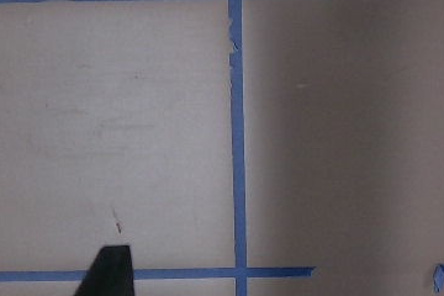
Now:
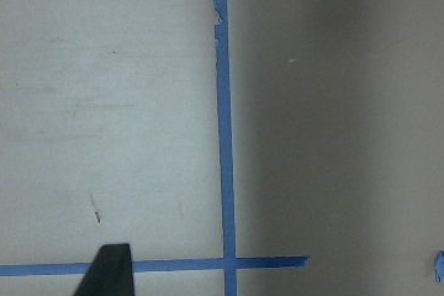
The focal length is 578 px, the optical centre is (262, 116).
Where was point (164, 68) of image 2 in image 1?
[183, 92]
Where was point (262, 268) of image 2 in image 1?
[271, 277]
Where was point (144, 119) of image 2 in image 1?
[164, 138]
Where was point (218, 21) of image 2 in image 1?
[233, 50]
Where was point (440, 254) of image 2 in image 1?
[439, 267]
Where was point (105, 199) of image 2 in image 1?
[126, 212]
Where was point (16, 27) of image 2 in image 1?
[47, 54]
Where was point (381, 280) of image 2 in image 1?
[383, 291]
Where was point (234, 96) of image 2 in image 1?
[248, 119]
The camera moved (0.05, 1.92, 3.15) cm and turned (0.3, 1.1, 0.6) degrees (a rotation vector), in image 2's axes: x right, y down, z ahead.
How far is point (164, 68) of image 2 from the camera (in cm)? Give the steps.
Same point in image 1: (183, 92)
Lens distortion: small
With the camera's turn undone = (183, 92) rotated by (-0.3, -1.1, -0.6) degrees = (171, 96)
Parallax in y = 96 - 68 = 28 px
Pixels from centre = 96 - 116 = -20 px
Depth = (focal length * move down - pixels from centre * move ahead) / parallax = (578 * 1.92 - (-20) * 3.15) / 28 = (1109.76 - (-63)) / 28 = 1172.76 / 28 = 41.9 cm
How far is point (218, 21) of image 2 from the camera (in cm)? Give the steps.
Same point in image 1: (233, 50)
Lens distortion: small
With the camera's turn undone = (233, 50) rotated by (-0.3, -1.1, -0.6) degrees = (221, 53)
Parallax in y = 53 - 21 = 32 px
Pixels from centre = 53 - 116 = -63 px
Depth = (focal length * move down - pixels from centre * move ahead) / parallax = (578 * 1.92 - (-63) * 3.15) / 32 = (1109.76 - (-198.45)) / 32 = 1308.21 / 32 = 40.9 cm
